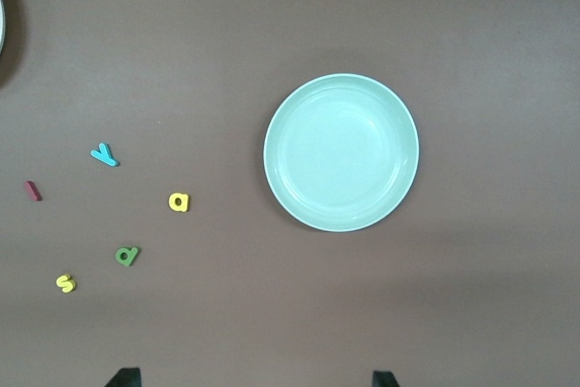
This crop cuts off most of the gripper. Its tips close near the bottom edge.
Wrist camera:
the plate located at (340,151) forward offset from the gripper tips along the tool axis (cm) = 37.3
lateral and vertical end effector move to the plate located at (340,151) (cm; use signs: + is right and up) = [8.7, 13.0]
